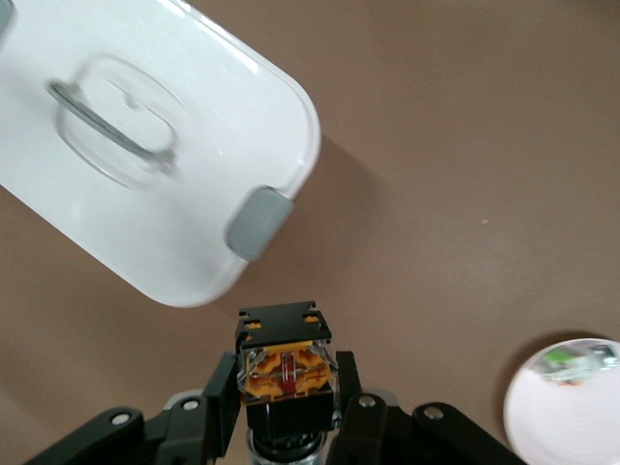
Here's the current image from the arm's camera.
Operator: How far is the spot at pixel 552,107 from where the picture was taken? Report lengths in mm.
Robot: 437 millimetres
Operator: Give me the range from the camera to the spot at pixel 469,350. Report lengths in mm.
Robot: 461 millimetres
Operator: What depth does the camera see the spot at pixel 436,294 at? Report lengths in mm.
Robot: 463 millimetres
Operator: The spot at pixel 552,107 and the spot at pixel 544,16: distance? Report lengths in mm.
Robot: 104 millimetres
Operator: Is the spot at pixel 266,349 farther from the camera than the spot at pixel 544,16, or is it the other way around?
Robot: the spot at pixel 544,16
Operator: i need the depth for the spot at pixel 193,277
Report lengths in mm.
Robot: 334 millimetres
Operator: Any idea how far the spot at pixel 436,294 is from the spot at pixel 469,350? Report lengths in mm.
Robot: 80 millimetres
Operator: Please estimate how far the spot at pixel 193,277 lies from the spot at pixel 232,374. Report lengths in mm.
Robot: 208 millimetres
